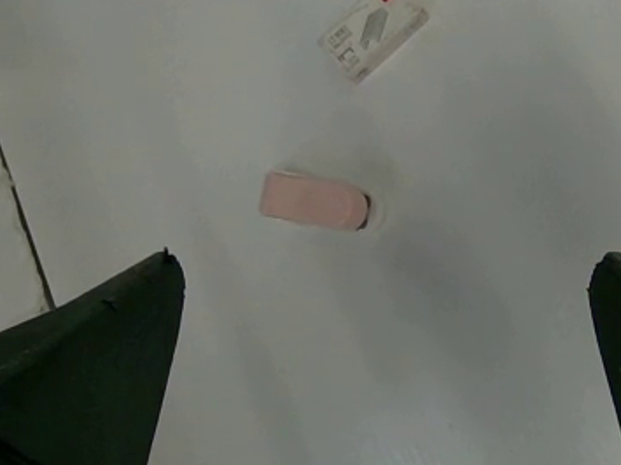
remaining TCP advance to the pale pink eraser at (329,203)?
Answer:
0.130 m.
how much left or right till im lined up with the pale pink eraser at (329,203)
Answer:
Close to 0.030 m left.
